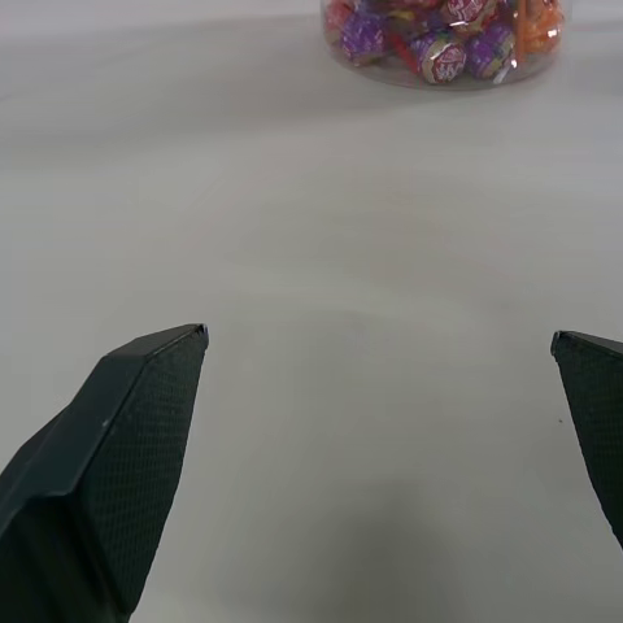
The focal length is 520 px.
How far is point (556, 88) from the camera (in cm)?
29.4
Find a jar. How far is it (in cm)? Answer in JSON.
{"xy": [445, 44], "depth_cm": 27.1}
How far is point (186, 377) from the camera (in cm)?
9.0
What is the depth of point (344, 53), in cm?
30.7
